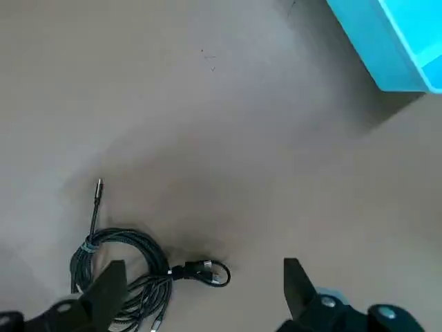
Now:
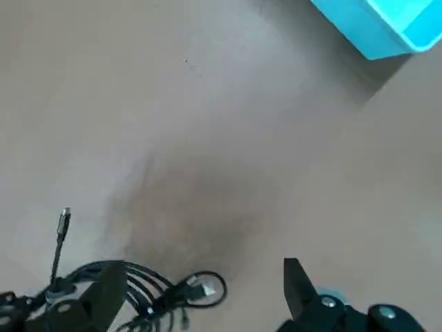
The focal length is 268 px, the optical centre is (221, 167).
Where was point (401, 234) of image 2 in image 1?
[376, 267]
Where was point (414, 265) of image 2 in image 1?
[381, 300]
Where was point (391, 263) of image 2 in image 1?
[360, 294]
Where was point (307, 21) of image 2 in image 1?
[330, 39]
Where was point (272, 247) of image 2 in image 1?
[248, 255]
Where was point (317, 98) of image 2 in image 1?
[323, 117]
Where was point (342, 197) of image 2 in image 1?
[327, 220]
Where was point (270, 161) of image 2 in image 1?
[264, 169]
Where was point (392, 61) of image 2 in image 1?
[402, 97]
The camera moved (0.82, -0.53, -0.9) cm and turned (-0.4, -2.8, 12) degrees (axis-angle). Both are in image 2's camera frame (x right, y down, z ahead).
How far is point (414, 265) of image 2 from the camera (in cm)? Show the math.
In image 1: (381, 300)
Lens distortion: small
Corrected for the turn = (381, 300) rotated by (0.4, 2.8, -12) degrees = (424, 264)
Shift in x = 424 − 414 = 10 px
Pixels from centre = 424 − 221 = 203 px
Depth = (focal length × move right − pixels from centre × move ahead) ÷ shift = (268 × 0.82 − 203 × (-0.9)) ÷ 10 = (219.76 − (-182.7)) ÷ 10 = 402.46 ÷ 10 = 40.2 cm
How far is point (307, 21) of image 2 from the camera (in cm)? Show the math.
In image 1: (330, 39)
Lens distortion: small
Corrected for the turn = (330, 39) rotated by (0.4, 2.8, -12) degrees = (316, 13)
Shift in x = 316 − 307 = 9 px, too small to triangulate
Depth by eye ≈ 35.0 cm
